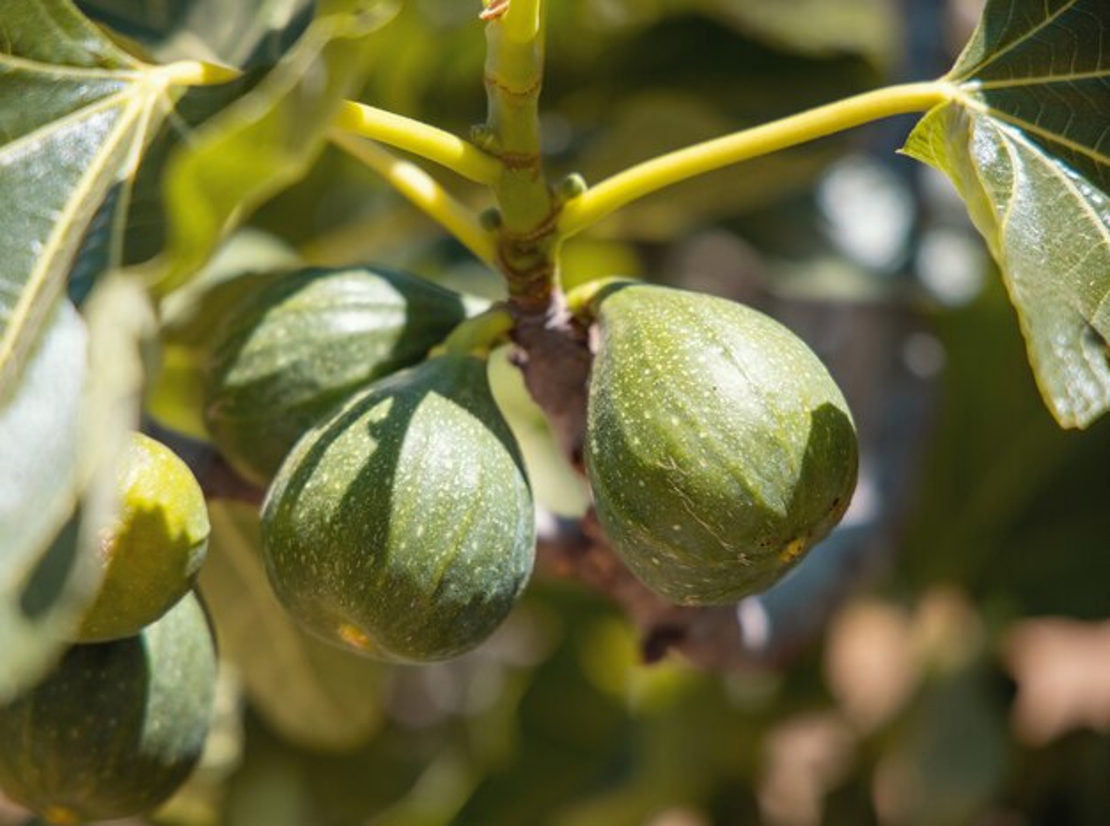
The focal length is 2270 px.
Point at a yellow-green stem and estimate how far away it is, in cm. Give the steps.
Position in the image: (747, 149)
Opposite edges: (562, 210), (945, 82)
Apparent size = sqrt((945 - 562)**2 + (210 - 82)**2) = 404 px
Actual size ~ 6.0 cm
Distance = focal length * actual size / apparent size = 2270 * 6.0 / 404 = 33.7 cm
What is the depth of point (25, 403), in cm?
29.6
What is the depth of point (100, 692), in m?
0.35
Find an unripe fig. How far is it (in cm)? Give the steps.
Position in the image: (710, 442)
Opposite edges: (653, 286), (763, 587)
Apparent size = sqrt((763 - 653)**2 + (587 - 286)**2) = 320 px
Actual size ~ 4.6 cm
Distance = focal length * actual size / apparent size = 2270 * 4.6 / 320 = 32.6 cm
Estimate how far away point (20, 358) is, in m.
0.30
